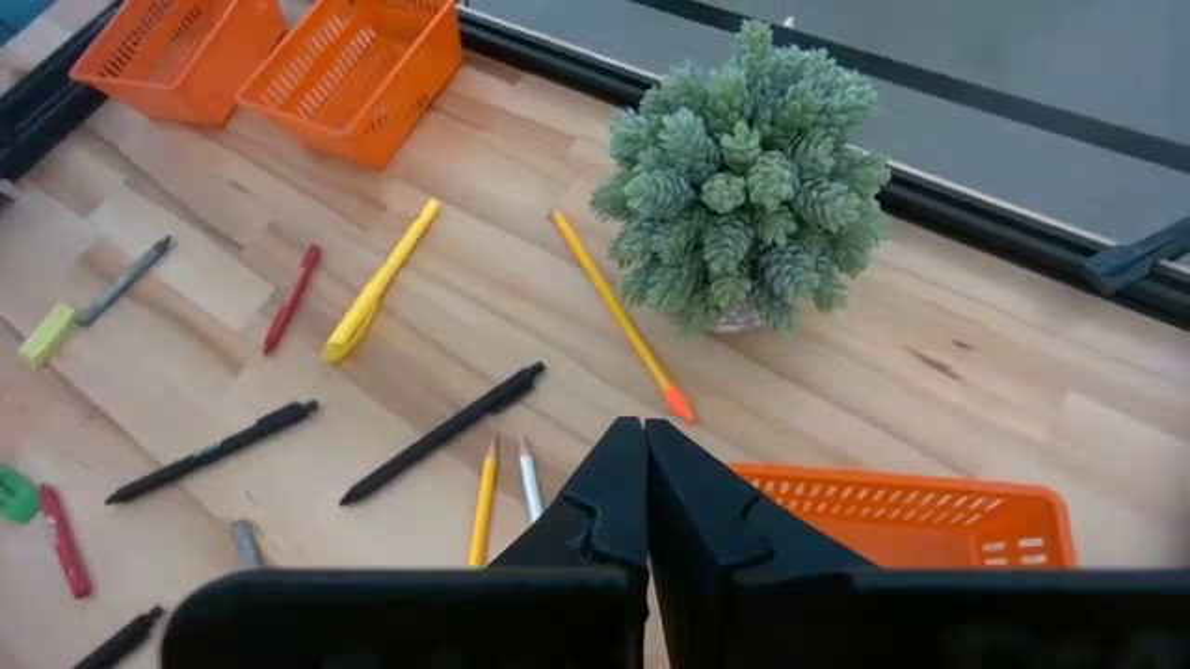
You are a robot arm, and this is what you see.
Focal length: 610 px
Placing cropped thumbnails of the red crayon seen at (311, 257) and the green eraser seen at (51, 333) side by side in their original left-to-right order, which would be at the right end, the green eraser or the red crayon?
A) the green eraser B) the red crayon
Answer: B)
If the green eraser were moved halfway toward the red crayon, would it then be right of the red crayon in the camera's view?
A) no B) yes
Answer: A)
